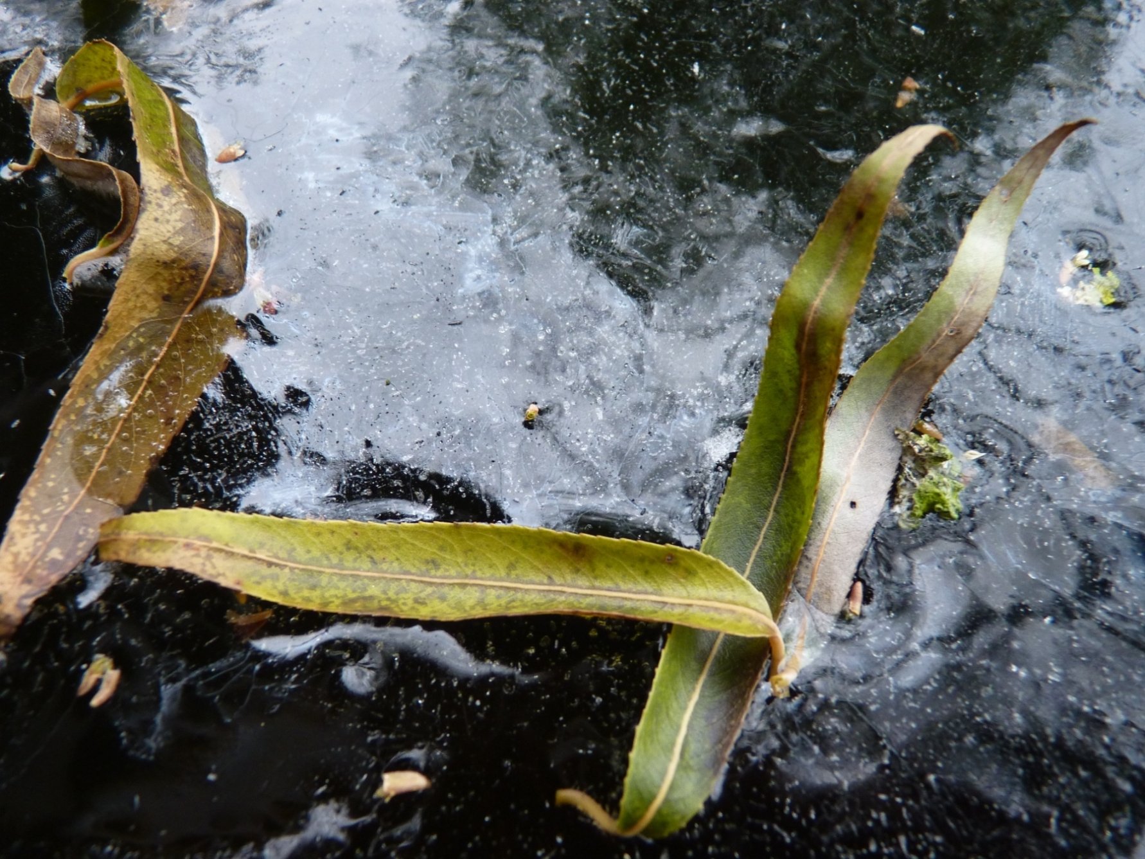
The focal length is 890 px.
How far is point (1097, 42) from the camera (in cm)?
15.1
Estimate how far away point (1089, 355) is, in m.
0.12
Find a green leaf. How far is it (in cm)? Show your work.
Location: (758, 509)
Edge pixels: (649, 835), (907, 131)
Size in the image = sqrt((907 - 649)^2 + (835 - 131)^2) = 750 px
True size ≈ 8.5 cm
Depth = focal length * true size / size in the image = 890 * 8.5 / 750 = 10.1 cm
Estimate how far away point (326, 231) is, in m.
0.13
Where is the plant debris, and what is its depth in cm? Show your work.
Location: (926, 480)
Edge pixels: (919, 523), (923, 433)
Size in the image = sqrt((923 - 919)^2 + (523 - 433)^2) = 90 px
True size ≈ 1.1 cm
Depth = focal length * true size / size in the image = 890 * 1.1 / 90 = 10.9 cm
